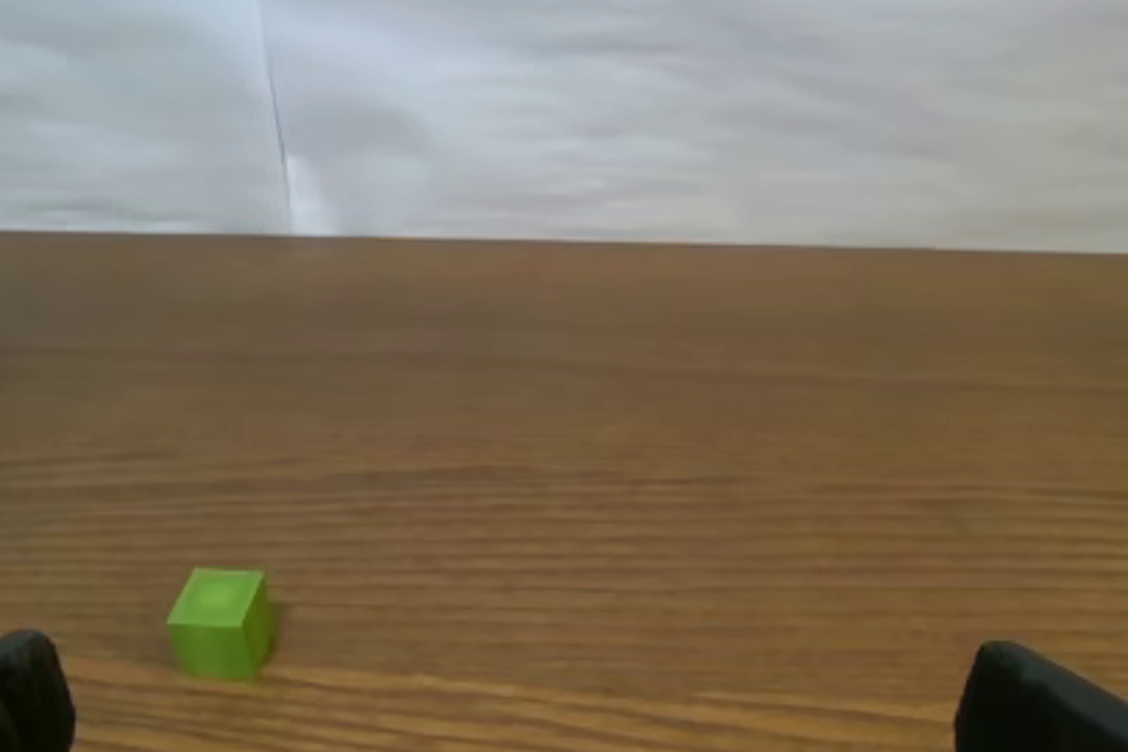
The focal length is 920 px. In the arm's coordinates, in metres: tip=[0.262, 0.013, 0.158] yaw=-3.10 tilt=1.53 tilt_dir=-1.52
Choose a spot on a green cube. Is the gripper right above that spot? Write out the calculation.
Green cube: pixel (224, 619)
Going straight down, the gripper lands: below the image
Gap right in the image ≈ -0.103 m
Gap up in the image ≈ 0.154 m
Image right, in the arm's axes = (cos(yaw), sin(yaw)) = (cos(-3.10), sin(-3.10)) = (-0.999, -0.042)
Image up, in the arm's axes = (-sin(yaw), cos(yaw)) = (0.042, -0.999)
Move = gap right × image right + gap up × image up = -0.103 × (-0.999, -0.042) + 0.154 × (0.042, -0.999) = (0.109, -0.150) m
New position = tip + move = (0.262, 0.013) + (0.109, -0.150) = (0.371, -0.137) m
Distance to move = √(0.109² + (-0.150)²) = 0.185 m
Lined up (within 0.02 m)? 0.185 ≥ 0.02, so no
